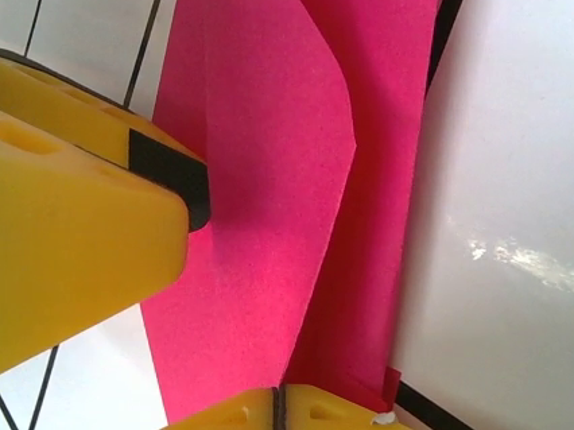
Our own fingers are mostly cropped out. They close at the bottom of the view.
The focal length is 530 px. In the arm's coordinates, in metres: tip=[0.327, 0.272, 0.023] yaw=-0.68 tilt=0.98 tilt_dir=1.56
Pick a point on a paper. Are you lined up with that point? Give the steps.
Paper: at (270, 163)
Going straight down, the gripper lands at: (321, 413)
Offset right in the picture ≈ -0.004 m
Offset up in the picture ≈ 0.049 m
Picture right, in the arm's axes = (cos(yaw), sin(yaw)) = (cos(-0.68), sin(-0.68)) = (0.778, -0.629)
Picture up, in the arm's axes = (-sin(yaw), cos(yaw)) = (0.629, 0.778)
Move = offset right × picture right + offset up × picture up = -0.004 × (0.778, -0.629) + 0.049 × (0.629, 0.778) = (0.028, 0.041) m
Target = tip + move = (0.327, 0.272) + (0.028, 0.041) = (0.355, 0.313) m
Distance to move = √(0.028² + 0.041²) = 0.050 m
Lined up (within 0.02 m)? 0.050 ≥ 0.02, so no
